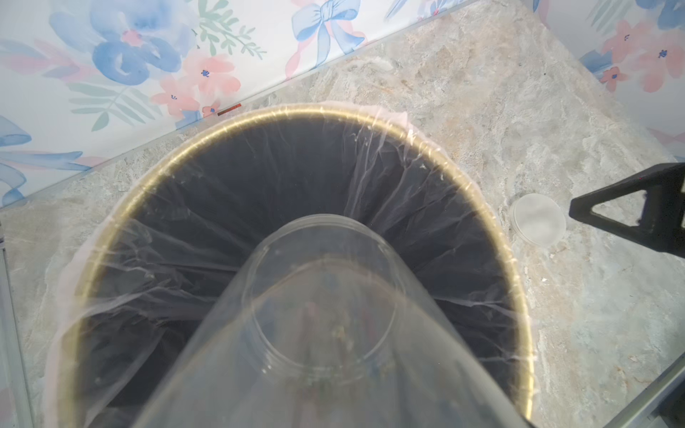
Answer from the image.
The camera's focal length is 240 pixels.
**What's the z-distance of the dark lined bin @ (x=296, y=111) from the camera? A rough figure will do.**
It's roughly 0.14 m from the lens.

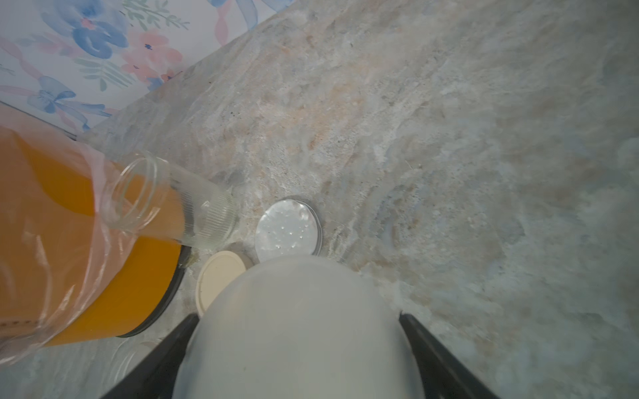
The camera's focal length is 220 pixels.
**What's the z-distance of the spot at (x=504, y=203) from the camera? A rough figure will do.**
It's roughly 0.19 m from the lens.

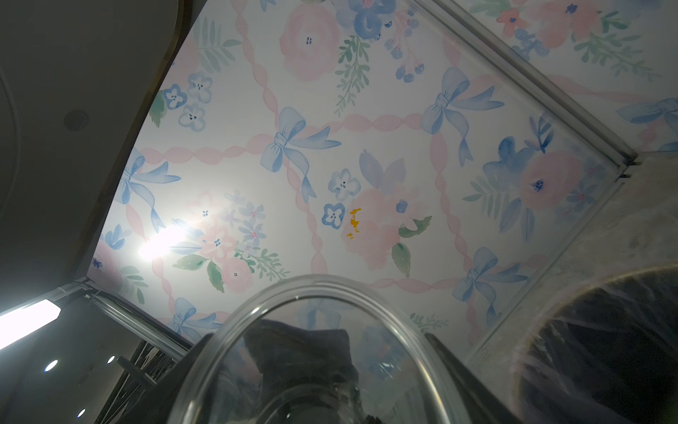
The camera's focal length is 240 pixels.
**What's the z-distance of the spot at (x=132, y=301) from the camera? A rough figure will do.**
It's roughly 0.65 m from the lens.

